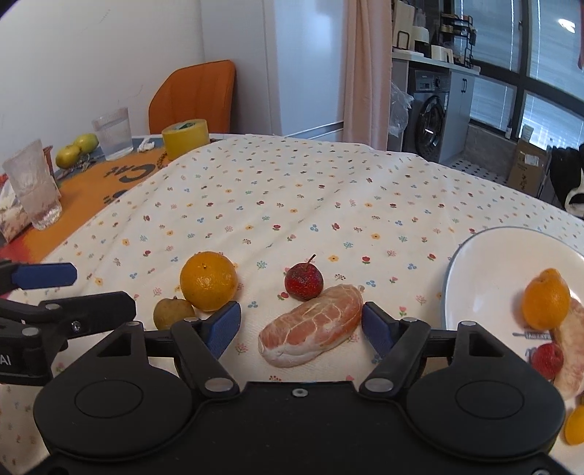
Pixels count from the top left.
### Tell me how far into the scene the spot at 75,191 sits, measured from the camera. (Unit: inches) Round it. Digits only.
14

### From this vantage point, how far off is the spot at 317,43 (inches)? Round it. Digits only.
31

### Please report the distance between the lens and the spot at 426,139. (Unit: inches) Round it. Digits only.
61

### Can you see whether the spot at 396,194 or the spot at 268,261 is farther from the camera?
spot at 396,194

### how far away is the spot at 156,120 from the camera in this shot
(Unit: inches) Round it. Digits only.
39

### How far away from the viewer does the spot at 484,92 sit (inches)? Round it. Digits only.
72

### Please determine how far apart the spot at 426,139 and the spot at 396,194 are. (Unit: inches) Round it. Digits only.
62

